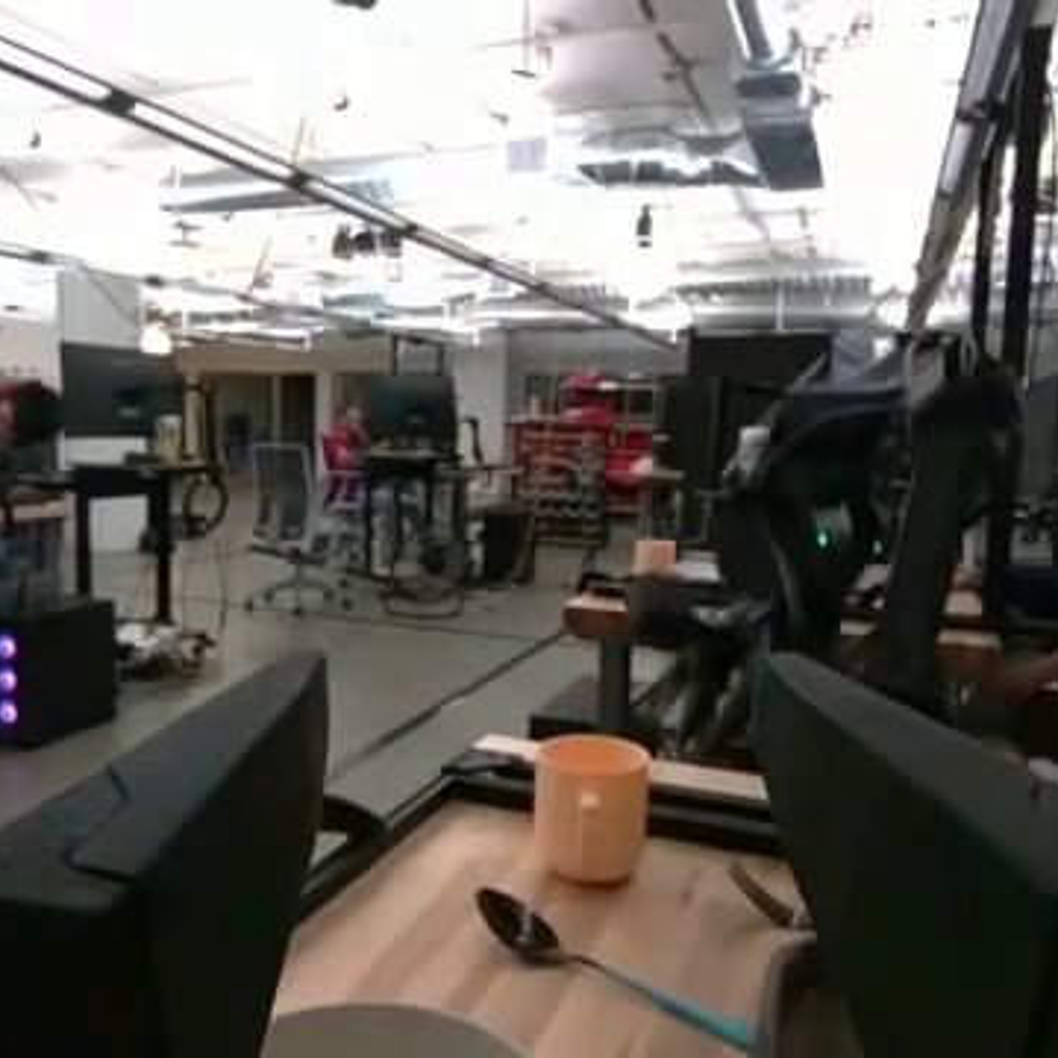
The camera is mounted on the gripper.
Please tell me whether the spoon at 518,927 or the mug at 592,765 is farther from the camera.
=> the mug
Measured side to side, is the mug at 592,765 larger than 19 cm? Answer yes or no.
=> no
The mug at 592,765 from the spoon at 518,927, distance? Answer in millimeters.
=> 170 mm
